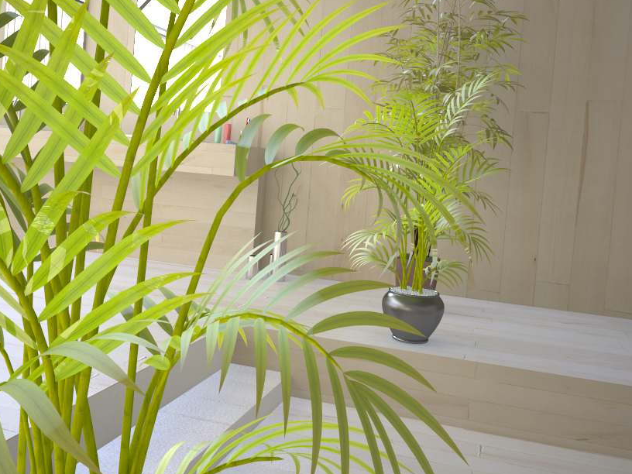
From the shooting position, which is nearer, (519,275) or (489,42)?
(489,42)

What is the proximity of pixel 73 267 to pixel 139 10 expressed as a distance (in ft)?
12.0

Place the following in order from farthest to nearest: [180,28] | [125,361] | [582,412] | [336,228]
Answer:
[336,228] → [582,412] → [125,361] → [180,28]

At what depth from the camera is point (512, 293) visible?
3952mm

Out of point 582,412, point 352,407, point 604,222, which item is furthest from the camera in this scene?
point 604,222

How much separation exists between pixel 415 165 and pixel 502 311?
312cm

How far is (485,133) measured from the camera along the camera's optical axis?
11.8ft

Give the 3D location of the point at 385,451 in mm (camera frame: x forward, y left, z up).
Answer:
(2448, -238, -738)

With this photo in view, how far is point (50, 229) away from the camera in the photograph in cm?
49

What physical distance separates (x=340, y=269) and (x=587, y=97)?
11.4ft

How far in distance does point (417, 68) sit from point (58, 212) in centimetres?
332

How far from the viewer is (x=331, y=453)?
2.40 meters

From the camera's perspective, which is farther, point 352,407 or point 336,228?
point 336,228

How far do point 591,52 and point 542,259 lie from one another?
3.86 ft

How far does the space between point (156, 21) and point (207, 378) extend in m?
2.67

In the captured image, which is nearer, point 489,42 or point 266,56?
point 489,42

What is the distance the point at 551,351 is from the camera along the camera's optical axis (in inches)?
116

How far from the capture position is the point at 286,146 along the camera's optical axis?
424cm

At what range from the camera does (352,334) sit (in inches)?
116

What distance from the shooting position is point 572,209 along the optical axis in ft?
12.5

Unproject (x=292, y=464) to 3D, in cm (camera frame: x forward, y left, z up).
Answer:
(229, 8, -73)

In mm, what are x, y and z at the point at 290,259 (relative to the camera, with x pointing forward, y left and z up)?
(4300, 162, -140)

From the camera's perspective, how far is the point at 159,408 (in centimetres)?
240
